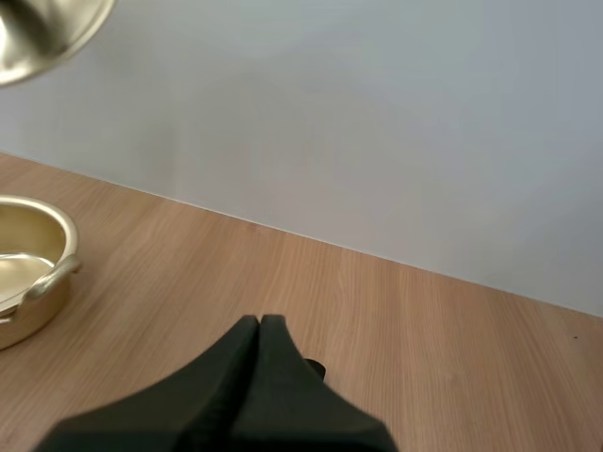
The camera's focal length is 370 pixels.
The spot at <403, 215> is 79 mm above the table.
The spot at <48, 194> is 0 mm above the table.
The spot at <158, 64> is 188 mm above the table.
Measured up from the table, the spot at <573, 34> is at 312 mm.
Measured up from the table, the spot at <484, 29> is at 299 mm.
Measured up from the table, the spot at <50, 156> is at 17 mm.
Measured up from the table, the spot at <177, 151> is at 82 mm.
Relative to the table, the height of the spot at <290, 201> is 53 mm.
